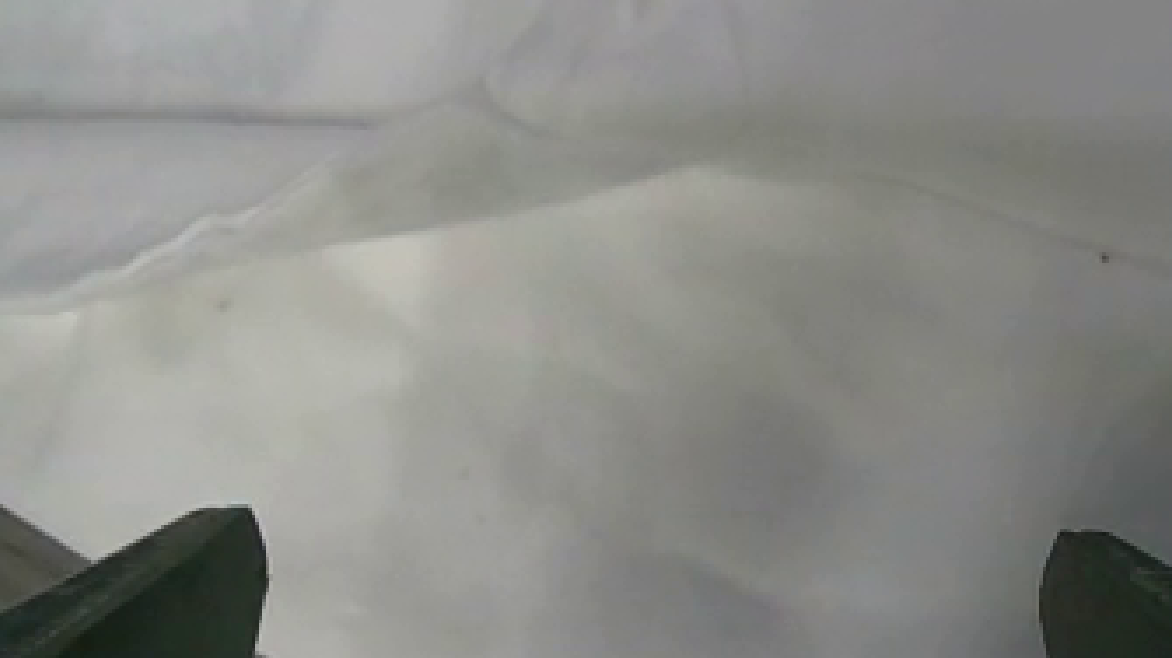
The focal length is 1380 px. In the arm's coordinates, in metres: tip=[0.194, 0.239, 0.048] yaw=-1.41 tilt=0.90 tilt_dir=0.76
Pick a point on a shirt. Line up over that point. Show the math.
Shirt: pixel (704, 89)
Going straight down, the gripper lands at: (776, 510)
Error right in the image ~ -0.012 m
Error up in the image ~ 0.052 m
Image right, in the arm's axes = (cos(yaw), sin(yaw)) = (cos(-1.41), sin(-1.41)) = (0.160, -0.987)
Image up, in the arm's axes = (-sin(yaw), cos(yaw)) = (0.987, 0.160)
Move = error right * image right + error up * image up = -0.012 * (0.160, -0.987) + 0.052 * (0.987, 0.160) = (0.049, 0.020) m
Goal = tip + move = (0.194, 0.239) + (0.049, 0.020) = (0.243, 0.259) m
Distance to move = sqrt(0.049**2 + 0.020**2) = 0.053 m
Already lined up (within 0.02 m)? 0.053 >= 0.02, so no
